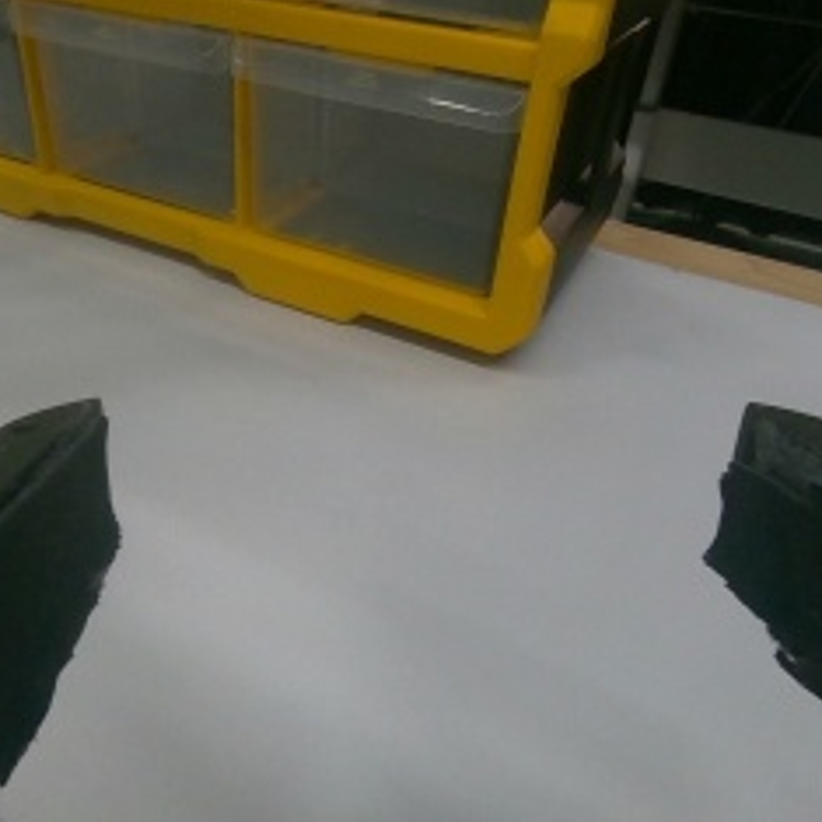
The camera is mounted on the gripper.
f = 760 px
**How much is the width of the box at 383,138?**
7.7 cm

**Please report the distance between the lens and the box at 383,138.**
28.7 cm

